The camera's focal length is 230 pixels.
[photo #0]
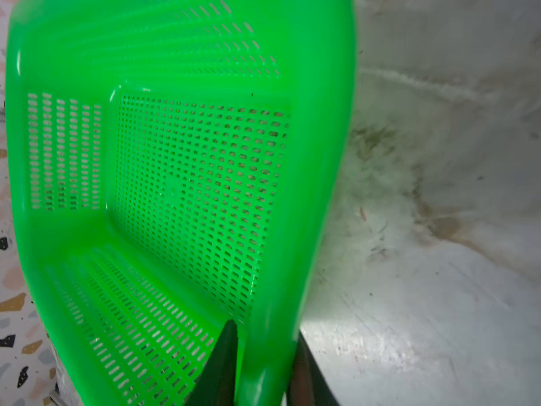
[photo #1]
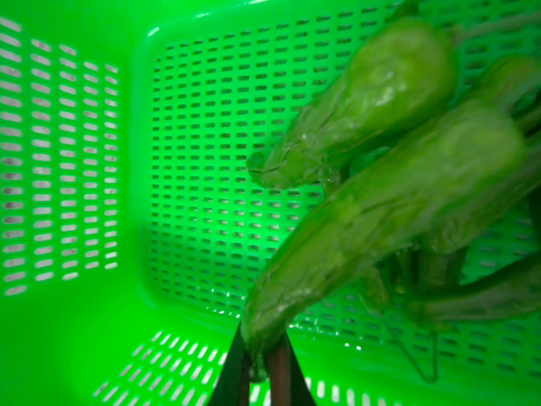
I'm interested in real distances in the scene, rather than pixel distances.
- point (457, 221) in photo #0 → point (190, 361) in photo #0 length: 188 millimeters
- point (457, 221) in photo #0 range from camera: 125 millimeters
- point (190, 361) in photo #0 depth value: 162 millimeters
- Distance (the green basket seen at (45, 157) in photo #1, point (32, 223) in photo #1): 35 millimeters
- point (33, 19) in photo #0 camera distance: 178 millimeters
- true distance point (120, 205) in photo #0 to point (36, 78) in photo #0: 145 millimeters
